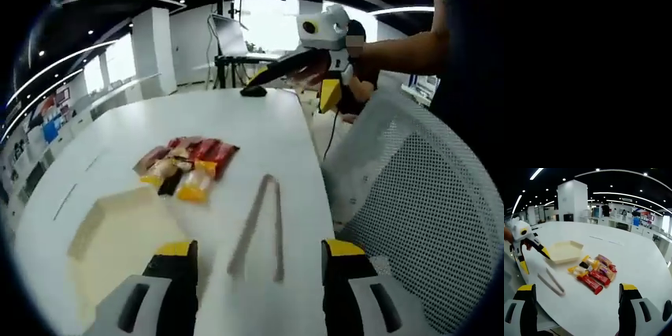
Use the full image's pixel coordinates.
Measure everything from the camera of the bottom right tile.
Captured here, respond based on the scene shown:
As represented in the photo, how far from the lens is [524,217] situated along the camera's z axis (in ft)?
12.152

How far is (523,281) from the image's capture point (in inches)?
8.03

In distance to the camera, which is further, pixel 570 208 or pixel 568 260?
pixel 570 208

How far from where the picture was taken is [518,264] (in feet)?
0.889

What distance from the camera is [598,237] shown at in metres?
0.649

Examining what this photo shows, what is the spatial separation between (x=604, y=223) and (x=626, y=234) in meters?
1.748

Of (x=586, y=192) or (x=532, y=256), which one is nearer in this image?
(x=532, y=256)

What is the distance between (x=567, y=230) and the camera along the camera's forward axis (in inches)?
32.89

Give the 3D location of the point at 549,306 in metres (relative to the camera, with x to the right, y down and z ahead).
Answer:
(-0.103, 0.160, 0.151)

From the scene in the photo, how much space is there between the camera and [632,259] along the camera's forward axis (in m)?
0.374

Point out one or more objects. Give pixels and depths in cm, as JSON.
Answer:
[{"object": "white counter", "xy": [634, 259], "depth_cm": 37.8}]

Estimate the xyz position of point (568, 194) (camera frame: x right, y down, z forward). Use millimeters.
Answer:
(-731, -2473, 2412)

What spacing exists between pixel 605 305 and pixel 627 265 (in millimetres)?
235

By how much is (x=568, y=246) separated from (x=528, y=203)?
6.507m

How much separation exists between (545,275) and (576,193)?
333.7 cm

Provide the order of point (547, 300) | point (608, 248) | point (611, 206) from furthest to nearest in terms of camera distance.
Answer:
point (611, 206), point (608, 248), point (547, 300)

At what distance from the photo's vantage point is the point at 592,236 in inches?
26.01

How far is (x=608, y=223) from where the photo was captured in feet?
7.730
